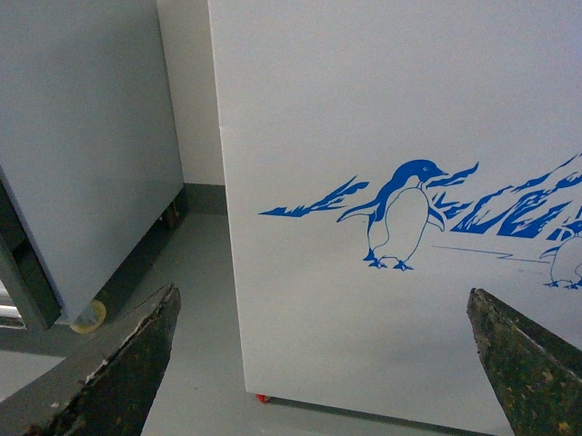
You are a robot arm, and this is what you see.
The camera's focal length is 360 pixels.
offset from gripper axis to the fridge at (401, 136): right by 8.8 cm; down by 2.3 cm
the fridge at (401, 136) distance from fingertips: 24.9 cm
